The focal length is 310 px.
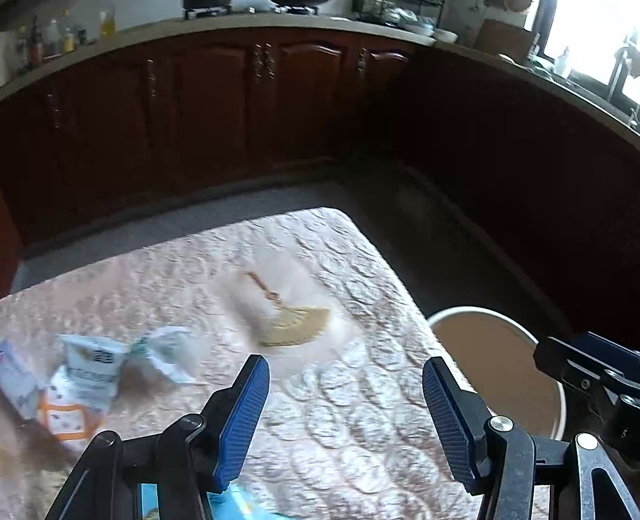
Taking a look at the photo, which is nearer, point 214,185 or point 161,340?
point 161,340

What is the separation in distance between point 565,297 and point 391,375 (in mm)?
1125

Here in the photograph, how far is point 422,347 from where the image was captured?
266 mm

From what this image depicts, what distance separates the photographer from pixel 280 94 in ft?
3.779

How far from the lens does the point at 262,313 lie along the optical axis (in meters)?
0.296

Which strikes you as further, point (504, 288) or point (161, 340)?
point (504, 288)

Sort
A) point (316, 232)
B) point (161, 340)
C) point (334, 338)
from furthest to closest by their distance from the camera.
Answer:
point (316, 232) > point (334, 338) > point (161, 340)

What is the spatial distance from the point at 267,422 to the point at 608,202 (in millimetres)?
1148

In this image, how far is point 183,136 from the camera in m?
1.090

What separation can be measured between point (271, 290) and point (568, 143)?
1113 millimetres

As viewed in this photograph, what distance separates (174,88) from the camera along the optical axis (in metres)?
0.942

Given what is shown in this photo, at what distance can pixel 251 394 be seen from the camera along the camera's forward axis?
9.5 cm

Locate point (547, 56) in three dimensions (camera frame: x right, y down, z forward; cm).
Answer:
(125.3, -123.1, 114.2)

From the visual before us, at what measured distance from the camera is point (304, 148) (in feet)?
4.540

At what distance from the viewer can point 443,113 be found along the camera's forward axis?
1292 mm

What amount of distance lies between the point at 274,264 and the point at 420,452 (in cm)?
24.0

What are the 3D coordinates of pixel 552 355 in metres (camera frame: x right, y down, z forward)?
(0.119, 0.047, 0.122)

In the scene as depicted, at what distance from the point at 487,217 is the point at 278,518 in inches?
54.86

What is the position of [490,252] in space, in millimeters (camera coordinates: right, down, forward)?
(770, -49, 1271)

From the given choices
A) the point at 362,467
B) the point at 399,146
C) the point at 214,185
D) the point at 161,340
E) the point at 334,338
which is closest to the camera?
the point at 362,467

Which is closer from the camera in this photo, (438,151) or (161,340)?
(161,340)

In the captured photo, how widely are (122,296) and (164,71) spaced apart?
992 mm

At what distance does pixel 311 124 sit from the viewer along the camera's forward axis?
1314 mm
